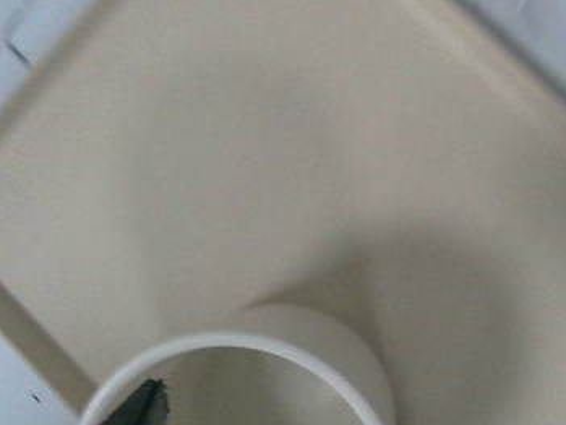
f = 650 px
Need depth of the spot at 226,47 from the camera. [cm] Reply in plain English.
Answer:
The estimated depth of the spot at 226,47 from the camera is 27 centimeters.
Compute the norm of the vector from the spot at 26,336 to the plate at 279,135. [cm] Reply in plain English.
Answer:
The direct distance between the spot at 26,336 and the plate at 279,135 works out to 14 centimeters.
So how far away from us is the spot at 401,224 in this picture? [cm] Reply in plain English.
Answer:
The scene depth at the spot at 401,224 is 25 centimeters.
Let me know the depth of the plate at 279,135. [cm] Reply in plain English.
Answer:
In this image, the depth of the plate at 279,135 is roughly 26 centimeters.
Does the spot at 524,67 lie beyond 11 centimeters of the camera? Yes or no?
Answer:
Yes
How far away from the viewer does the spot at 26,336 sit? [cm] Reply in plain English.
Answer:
Along the camera's viewing axis, the spot at 26,336 is 28 centimeters out.
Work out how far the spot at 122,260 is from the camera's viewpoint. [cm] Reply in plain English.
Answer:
From where the picture was taken, the spot at 122,260 is about 27 centimeters away.
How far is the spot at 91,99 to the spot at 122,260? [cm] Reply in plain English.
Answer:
From the spot at 91,99 to the spot at 122,260 it is 7 centimeters.
